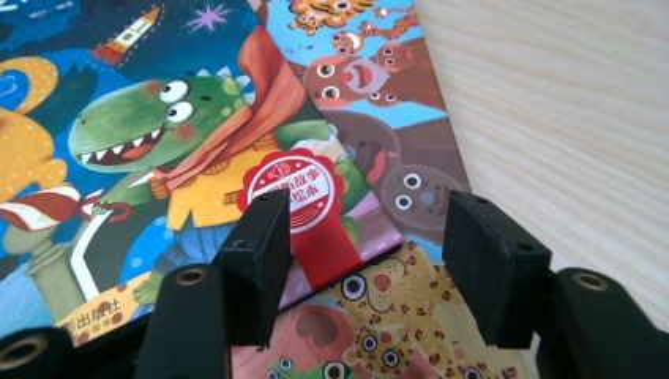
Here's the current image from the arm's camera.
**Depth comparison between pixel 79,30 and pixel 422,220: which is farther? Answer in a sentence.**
Pixel 79,30 is farther.

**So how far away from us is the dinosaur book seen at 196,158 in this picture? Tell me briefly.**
Somewhere near 12.6 centimetres.

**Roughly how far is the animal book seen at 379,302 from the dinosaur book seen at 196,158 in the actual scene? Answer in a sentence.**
I get 8.2 centimetres.

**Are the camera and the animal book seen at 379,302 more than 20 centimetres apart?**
no

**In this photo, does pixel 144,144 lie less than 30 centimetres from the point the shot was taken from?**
yes

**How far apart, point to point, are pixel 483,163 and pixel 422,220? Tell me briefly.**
approx 6.2 centimetres

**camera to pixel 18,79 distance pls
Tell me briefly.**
About 16.6 centimetres.

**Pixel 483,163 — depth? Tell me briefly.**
About 16.3 centimetres.

